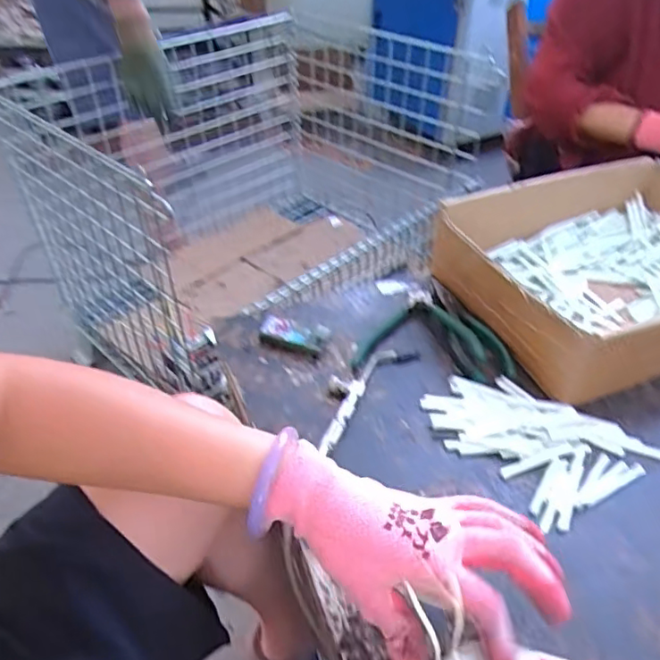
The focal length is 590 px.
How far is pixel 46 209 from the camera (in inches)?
44.92

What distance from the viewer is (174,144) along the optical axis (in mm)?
1459

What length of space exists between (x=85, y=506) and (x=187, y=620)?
0.476ft

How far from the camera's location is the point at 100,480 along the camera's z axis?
13.94 inches

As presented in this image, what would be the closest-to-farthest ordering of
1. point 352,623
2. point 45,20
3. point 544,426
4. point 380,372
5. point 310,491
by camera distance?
point 310,491
point 352,623
point 544,426
point 380,372
point 45,20

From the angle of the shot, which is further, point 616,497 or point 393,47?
point 393,47

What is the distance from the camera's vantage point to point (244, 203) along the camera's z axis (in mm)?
1680

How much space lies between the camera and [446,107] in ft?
4.262

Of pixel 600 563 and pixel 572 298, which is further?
pixel 572 298

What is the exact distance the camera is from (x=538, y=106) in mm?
1059

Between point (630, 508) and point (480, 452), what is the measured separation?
0.119 meters

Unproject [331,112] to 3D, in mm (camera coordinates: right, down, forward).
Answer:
(4, -575, 1548)

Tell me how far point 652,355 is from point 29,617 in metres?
0.546

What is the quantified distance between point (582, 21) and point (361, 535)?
3.226 feet

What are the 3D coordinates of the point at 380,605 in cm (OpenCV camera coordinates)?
(2.9, 16.0, 33.9)

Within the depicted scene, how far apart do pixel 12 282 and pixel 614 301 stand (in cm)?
159.3

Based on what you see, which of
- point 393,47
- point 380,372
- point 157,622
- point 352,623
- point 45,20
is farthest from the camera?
point 45,20

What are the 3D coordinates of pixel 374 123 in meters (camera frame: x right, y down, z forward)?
(0.106, -0.493, 1.401)

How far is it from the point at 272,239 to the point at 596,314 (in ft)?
3.532

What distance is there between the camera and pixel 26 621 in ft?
1.281

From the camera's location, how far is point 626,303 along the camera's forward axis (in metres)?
0.641

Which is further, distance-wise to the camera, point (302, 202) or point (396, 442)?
point (302, 202)

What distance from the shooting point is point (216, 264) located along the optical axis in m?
1.548
